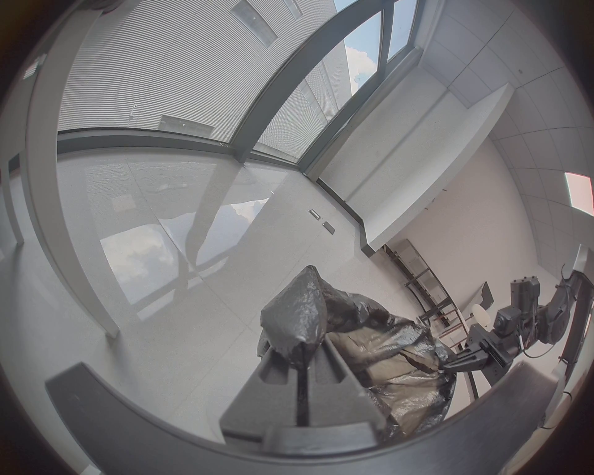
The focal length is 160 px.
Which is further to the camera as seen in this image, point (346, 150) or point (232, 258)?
point (346, 150)

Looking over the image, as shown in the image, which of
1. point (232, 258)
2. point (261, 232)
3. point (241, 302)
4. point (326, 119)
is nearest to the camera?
point (241, 302)

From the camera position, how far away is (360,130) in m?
2.159

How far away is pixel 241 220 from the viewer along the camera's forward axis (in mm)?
664

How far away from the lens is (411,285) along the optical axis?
7.459 feet

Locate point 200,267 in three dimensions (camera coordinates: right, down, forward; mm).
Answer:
(-268, 81, 403)

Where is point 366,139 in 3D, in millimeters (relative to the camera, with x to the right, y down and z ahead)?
(1114, -1587, 2182)

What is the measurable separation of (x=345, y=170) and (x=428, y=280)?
7.910 feet

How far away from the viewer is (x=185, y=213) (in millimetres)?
480

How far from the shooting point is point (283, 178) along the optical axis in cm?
151.8

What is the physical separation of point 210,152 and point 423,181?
2.017 metres

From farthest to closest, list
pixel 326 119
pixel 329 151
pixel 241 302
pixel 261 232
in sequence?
pixel 329 151 → pixel 326 119 → pixel 261 232 → pixel 241 302

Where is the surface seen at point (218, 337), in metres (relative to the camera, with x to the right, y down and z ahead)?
(-0.182, 0.230, 0.312)

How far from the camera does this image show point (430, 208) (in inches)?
82.09

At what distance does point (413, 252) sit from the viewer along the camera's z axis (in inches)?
88.61

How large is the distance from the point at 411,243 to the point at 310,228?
225.7 centimetres

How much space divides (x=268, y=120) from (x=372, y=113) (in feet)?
6.879

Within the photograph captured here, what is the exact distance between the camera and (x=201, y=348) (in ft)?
0.888

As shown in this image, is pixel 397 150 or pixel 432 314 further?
pixel 397 150

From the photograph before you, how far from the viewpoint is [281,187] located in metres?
1.294

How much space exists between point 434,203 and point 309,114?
2284 mm

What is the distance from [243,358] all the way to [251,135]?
123.3 centimetres

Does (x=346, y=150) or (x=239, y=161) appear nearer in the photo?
(x=239, y=161)
